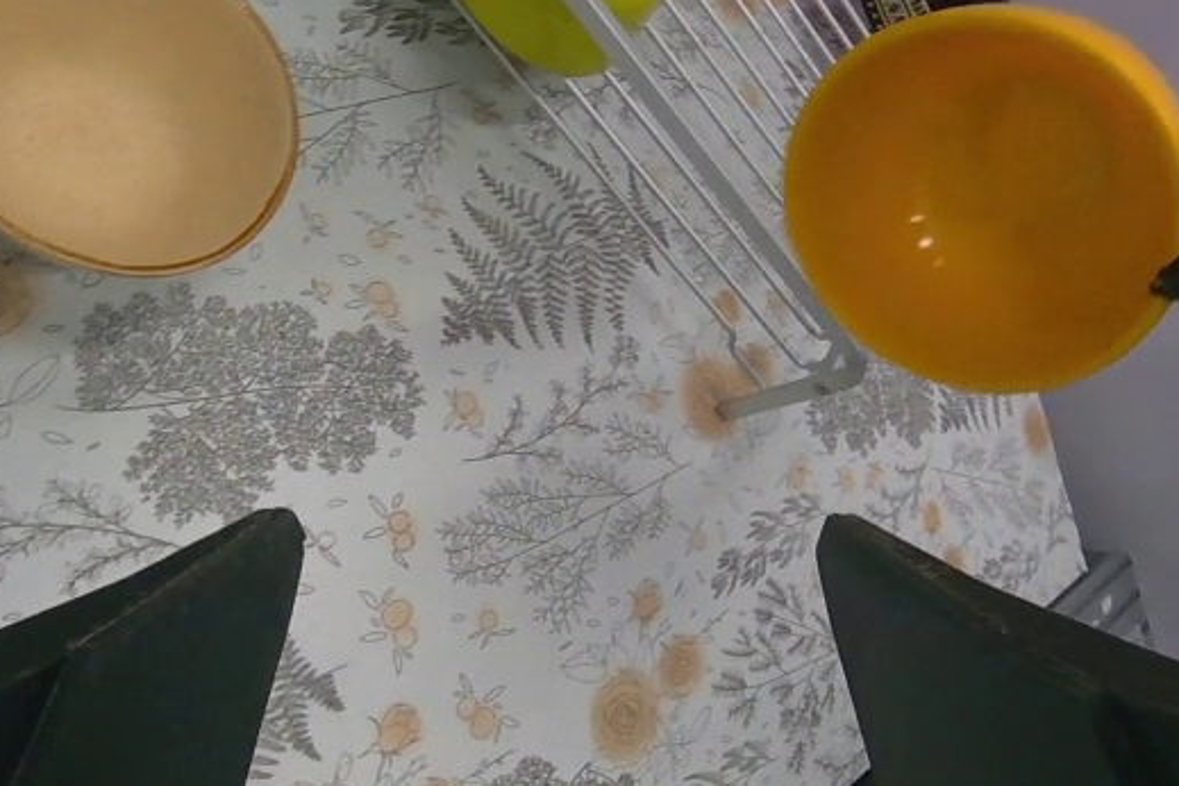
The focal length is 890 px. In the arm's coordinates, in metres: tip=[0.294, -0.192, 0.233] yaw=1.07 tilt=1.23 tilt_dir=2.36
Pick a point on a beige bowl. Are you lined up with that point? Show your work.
Beige bowl: at (85, 87)
Spot straight below the gripper: (193, 593)
Error right in the picture ~ -0.061 m
Error up in the picture ~ 0.165 m
Picture right, in the arm's axes = (cos(yaw), sin(yaw)) = (cos(1.07), sin(1.07)) = (0.480, 0.877)
Picture up, in the arm's axes = (-sin(yaw), cos(yaw)) = (-0.877, 0.480)
Move = error right * picture right + error up * picture up = -0.061 * (0.480, 0.877) + 0.165 * (-0.877, 0.480) = (-0.174, 0.026) m
Target = tip + move = (0.294, -0.192) + (-0.174, 0.026) = (0.120, -0.166) m
Distance to move = sqrt((-0.174)**2 + 0.026**2) = 0.176 m
Lined up (within 0.02 m)? 0.176 >= 0.02, so no
